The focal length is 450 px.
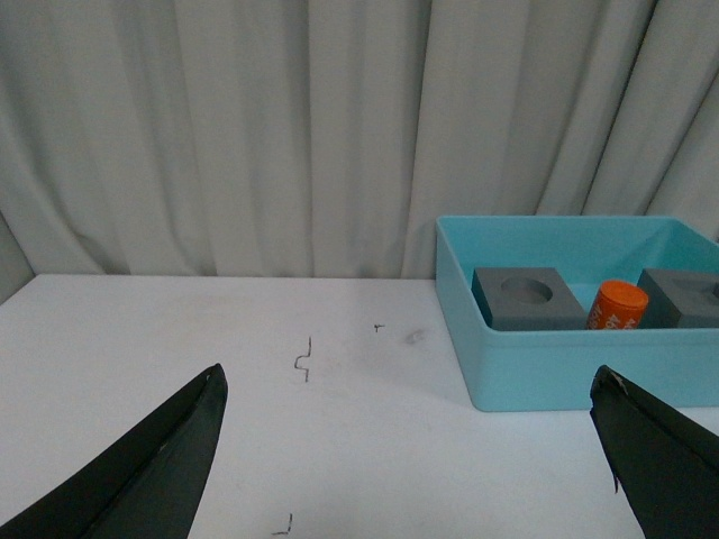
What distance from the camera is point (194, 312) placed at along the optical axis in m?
0.556

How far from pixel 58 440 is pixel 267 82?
15.73 inches

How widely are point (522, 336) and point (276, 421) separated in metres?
0.232

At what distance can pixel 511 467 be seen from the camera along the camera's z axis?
1.231 ft

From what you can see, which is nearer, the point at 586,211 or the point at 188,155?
the point at 188,155

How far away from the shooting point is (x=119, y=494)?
2.51 inches

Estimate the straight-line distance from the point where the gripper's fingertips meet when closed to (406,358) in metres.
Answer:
0.396

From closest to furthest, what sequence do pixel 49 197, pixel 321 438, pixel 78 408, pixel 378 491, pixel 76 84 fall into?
pixel 378 491 → pixel 321 438 → pixel 78 408 → pixel 76 84 → pixel 49 197

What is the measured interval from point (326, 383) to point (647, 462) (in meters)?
0.392

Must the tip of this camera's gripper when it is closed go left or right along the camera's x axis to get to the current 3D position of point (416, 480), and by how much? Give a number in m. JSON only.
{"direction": "right", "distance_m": 0.038}

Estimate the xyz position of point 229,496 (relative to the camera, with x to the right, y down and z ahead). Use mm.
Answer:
(-102, 174, 351)

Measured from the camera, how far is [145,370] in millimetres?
472

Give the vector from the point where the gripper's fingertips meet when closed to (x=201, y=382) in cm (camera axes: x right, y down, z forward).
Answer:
(-4.1, 0.0, -1.1)

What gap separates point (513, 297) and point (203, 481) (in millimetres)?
409

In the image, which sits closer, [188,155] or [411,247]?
[188,155]

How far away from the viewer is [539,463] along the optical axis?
0.378 metres

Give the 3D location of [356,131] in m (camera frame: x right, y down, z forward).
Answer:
(-0.003, -0.160, 0.499)

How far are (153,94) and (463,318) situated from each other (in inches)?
16.03

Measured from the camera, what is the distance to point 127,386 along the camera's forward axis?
1.482 feet

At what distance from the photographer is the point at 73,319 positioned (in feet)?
1.786

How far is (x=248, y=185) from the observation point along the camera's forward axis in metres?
0.534

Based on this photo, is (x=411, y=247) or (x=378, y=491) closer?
(x=378, y=491)

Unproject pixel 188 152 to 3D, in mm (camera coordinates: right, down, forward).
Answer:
(-200, -145, 524)

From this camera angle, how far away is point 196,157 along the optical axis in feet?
1.725

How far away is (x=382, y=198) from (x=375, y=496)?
33.6 centimetres

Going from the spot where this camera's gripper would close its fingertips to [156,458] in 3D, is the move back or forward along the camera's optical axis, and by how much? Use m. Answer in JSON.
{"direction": "back", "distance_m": 0.030}

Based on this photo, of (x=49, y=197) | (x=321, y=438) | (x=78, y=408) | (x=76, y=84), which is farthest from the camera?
(x=49, y=197)
